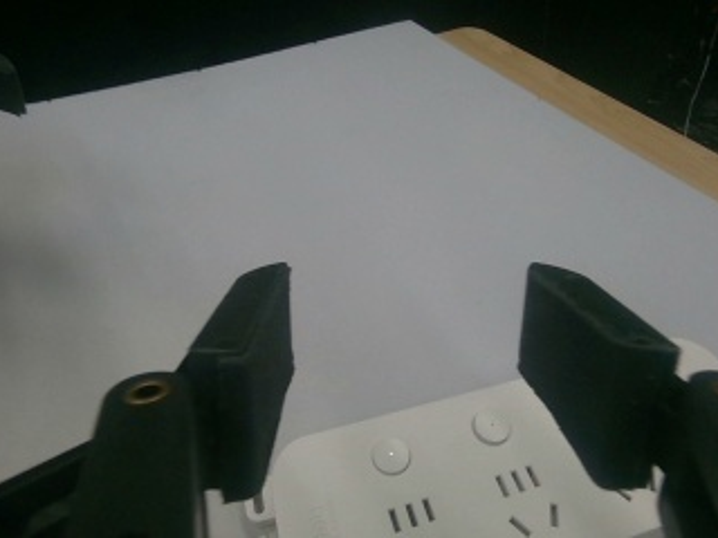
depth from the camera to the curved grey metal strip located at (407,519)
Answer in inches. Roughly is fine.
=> no curved grey metal strip in view
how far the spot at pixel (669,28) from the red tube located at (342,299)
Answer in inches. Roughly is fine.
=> can't see any red tube
